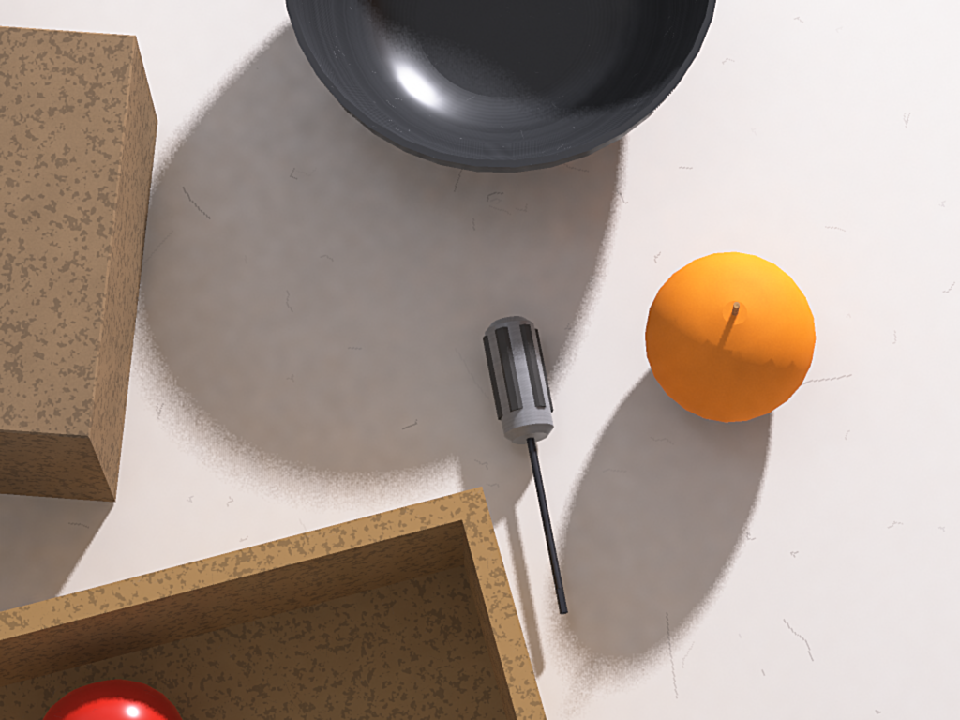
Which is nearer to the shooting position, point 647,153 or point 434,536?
point 434,536

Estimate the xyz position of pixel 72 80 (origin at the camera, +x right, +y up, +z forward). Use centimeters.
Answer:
(-15.9, 10.9, 138.8)

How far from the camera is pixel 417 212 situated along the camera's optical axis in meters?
1.472

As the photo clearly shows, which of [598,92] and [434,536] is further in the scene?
[598,92]

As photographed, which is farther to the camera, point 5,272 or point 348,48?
point 348,48

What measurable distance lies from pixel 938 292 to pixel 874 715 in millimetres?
179

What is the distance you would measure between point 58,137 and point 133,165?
4.4cm

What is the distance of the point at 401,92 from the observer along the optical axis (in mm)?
1475

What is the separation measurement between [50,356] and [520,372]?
19.4 cm

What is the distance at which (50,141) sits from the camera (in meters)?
1.381

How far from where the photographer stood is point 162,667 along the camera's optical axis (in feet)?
4.634

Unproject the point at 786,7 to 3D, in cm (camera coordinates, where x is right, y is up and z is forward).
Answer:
(12.9, 14.8, 149.8)

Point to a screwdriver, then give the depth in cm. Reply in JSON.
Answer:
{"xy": [524, 406], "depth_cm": 142.4}

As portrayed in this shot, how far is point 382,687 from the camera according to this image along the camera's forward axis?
1409 millimetres

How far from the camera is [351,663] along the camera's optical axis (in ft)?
4.634

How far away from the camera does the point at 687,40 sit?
1.446 m

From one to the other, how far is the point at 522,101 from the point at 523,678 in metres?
0.269

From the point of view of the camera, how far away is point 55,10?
1500mm
